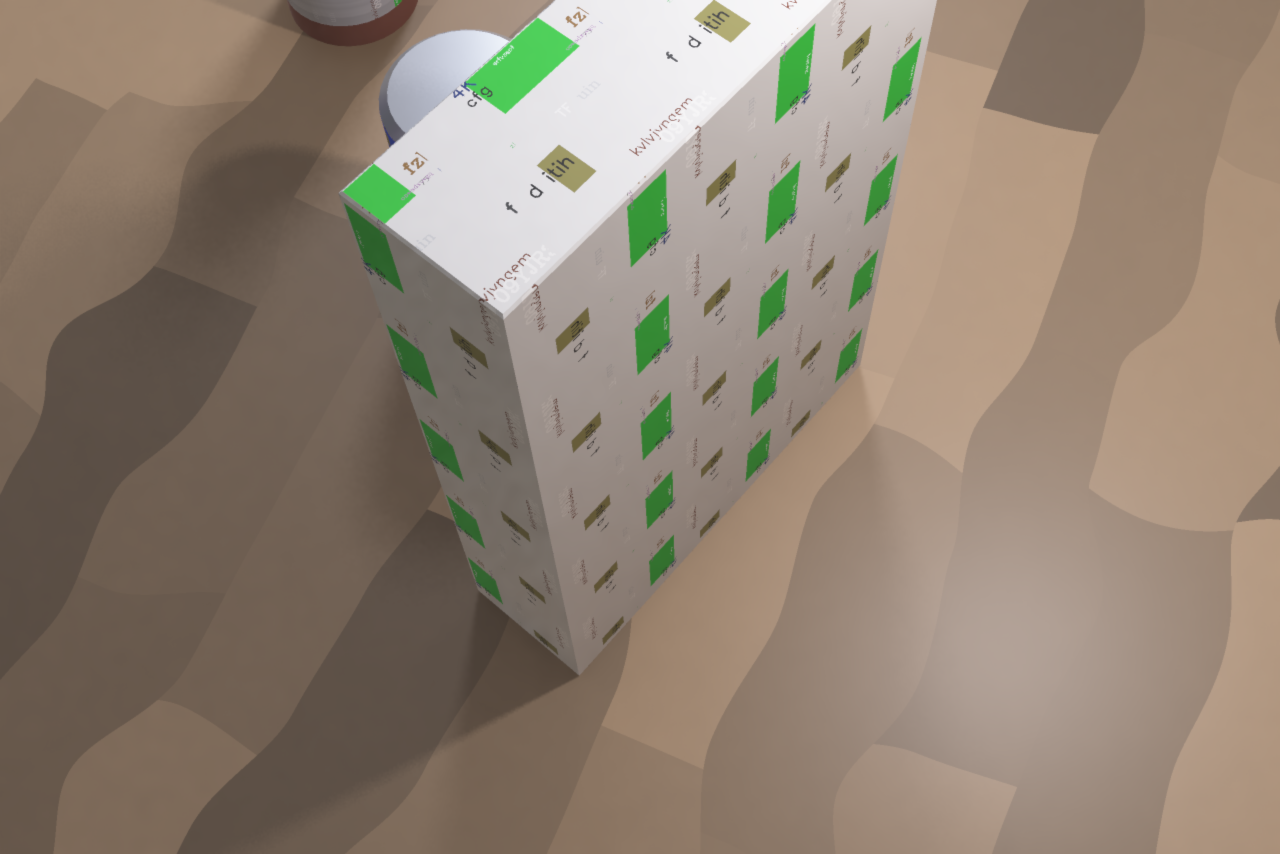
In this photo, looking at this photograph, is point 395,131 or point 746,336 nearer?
point 746,336

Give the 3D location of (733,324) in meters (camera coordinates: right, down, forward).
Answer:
(0.030, -0.033, 0.503)

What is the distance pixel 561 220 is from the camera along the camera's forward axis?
37.6 cm

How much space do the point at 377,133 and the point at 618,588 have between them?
280 millimetres

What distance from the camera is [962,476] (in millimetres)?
654

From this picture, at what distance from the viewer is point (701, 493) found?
1.964 ft

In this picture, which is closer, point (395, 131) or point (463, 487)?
point (463, 487)

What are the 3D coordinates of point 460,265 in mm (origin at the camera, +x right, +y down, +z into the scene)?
(-43, -39, 371)

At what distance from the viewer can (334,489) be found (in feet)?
2.163

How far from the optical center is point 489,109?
39.1 cm

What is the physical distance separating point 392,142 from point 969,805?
13.32 inches

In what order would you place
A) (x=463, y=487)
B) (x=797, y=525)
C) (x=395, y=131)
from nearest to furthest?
1. (x=463, y=487)
2. (x=395, y=131)
3. (x=797, y=525)

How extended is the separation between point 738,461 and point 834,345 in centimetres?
6.1

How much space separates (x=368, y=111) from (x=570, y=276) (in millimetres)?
402

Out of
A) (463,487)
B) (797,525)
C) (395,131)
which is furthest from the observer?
(797,525)

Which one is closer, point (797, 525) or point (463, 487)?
point (463, 487)

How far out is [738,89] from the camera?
1.287 feet

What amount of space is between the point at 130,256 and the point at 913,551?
0.379 metres

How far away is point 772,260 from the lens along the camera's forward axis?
1.625ft

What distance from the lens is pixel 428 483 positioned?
2.163ft

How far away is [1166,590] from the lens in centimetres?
62.9

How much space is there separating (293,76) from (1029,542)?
16.32 inches

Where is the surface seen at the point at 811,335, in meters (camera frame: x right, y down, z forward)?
(0.065, -0.035, 0.586)
